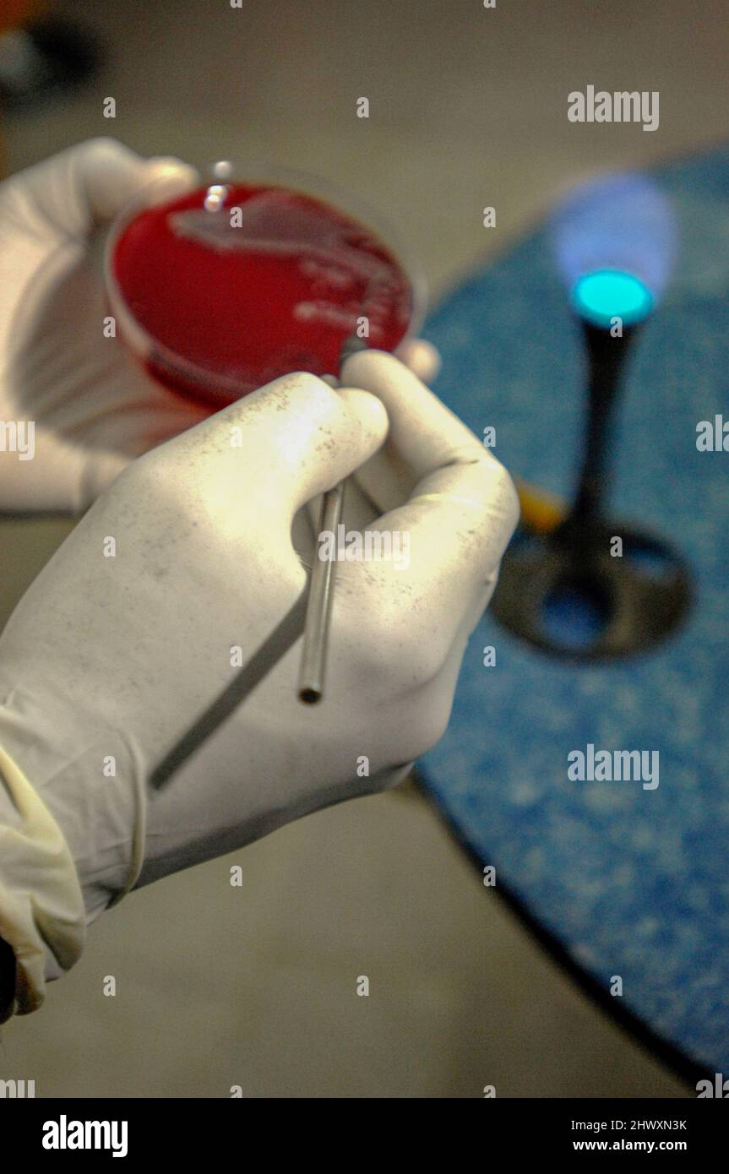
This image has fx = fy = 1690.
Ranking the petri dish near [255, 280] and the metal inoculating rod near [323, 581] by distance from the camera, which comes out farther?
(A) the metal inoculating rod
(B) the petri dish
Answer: B
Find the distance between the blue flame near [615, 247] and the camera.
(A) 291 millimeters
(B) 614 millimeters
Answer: B
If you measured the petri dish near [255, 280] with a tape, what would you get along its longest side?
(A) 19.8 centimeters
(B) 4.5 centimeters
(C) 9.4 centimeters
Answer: C
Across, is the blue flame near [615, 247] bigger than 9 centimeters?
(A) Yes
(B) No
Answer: B
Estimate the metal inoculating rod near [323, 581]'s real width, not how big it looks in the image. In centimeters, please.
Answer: 0.6 centimeters
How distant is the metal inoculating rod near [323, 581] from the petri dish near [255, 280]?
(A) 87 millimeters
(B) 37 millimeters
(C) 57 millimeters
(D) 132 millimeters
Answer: D
